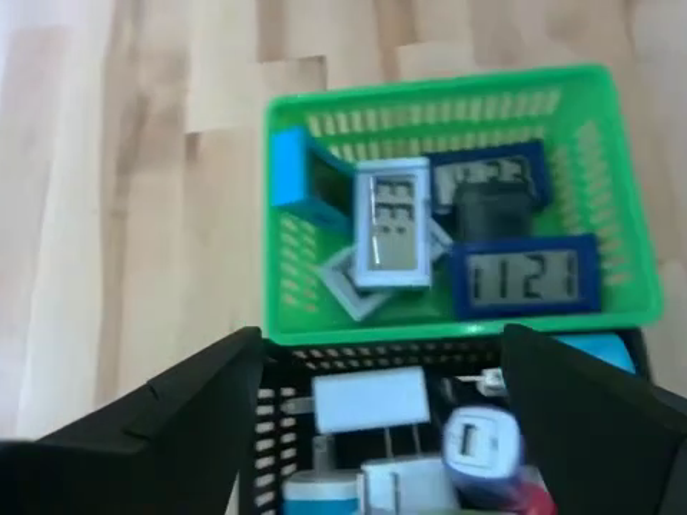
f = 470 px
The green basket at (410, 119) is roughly 150 millimeters across.
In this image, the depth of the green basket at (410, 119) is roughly 222 millimeters.
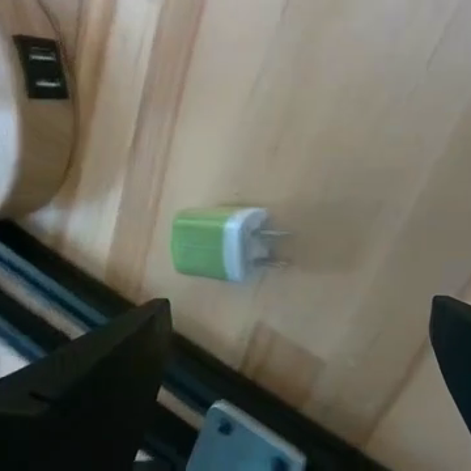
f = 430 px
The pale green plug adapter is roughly 30 millimeters across.
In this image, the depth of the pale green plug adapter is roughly 166 millimeters.
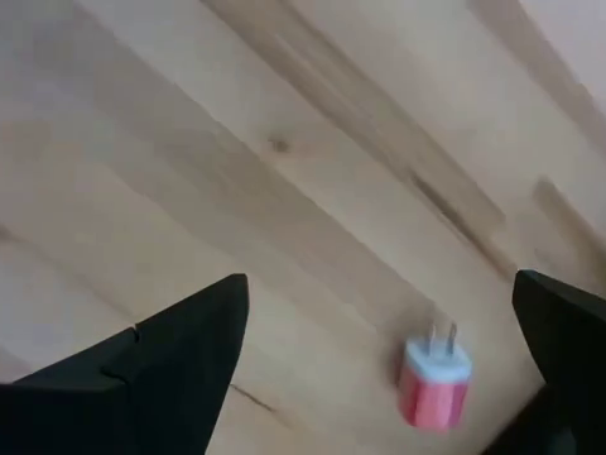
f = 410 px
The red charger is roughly 32 millimeters across.
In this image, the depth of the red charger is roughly 194 millimeters.
